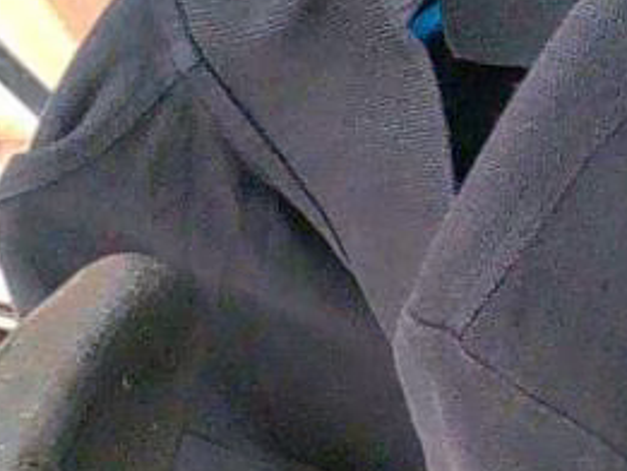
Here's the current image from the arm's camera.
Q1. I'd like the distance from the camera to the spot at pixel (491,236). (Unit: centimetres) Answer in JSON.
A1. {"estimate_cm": 14.6}

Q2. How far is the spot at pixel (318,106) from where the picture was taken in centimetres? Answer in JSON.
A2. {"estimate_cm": 23.5}

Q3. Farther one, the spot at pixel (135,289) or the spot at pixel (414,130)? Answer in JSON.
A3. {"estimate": "spot at pixel (414,130)"}

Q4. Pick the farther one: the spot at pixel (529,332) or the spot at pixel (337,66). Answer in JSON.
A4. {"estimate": "spot at pixel (337,66)"}

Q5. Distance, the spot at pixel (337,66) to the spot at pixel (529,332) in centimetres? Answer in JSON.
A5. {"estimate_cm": 9.3}

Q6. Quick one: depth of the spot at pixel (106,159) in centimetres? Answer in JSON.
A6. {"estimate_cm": 26.6}

